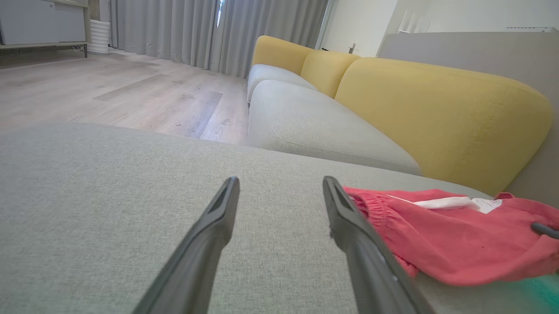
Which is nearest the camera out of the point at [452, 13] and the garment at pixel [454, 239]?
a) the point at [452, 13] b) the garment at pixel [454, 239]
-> b) the garment at pixel [454, 239]
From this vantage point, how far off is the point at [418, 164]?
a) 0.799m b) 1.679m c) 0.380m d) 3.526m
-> a) 0.799m
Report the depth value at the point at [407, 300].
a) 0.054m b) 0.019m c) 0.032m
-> a) 0.054m
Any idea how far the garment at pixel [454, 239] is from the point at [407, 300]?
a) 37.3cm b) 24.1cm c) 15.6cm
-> b) 24.1cm
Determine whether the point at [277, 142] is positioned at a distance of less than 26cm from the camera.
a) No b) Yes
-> a) No
